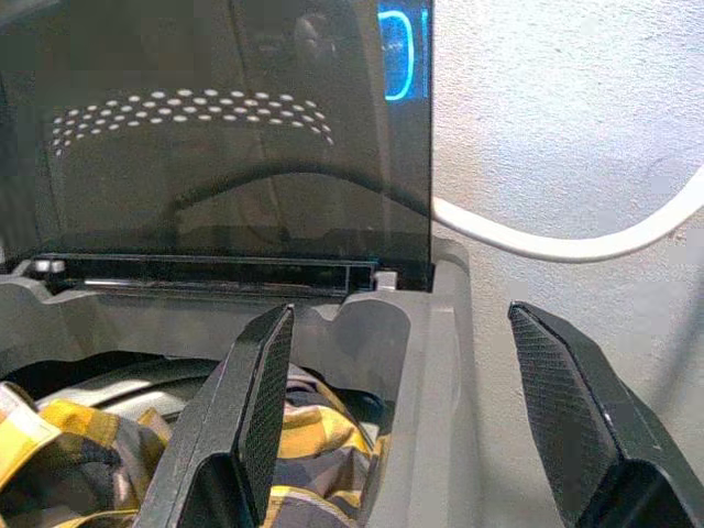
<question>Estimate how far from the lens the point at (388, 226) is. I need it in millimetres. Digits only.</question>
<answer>363</answer>
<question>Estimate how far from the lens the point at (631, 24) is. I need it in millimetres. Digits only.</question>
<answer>420</answer>
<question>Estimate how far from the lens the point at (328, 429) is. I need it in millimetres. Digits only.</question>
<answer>339</answer>
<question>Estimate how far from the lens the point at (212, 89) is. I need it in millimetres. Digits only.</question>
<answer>363</answer>
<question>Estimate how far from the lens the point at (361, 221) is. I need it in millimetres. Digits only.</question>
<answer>371</answer>
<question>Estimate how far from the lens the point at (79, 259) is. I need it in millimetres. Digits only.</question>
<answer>440</answer>
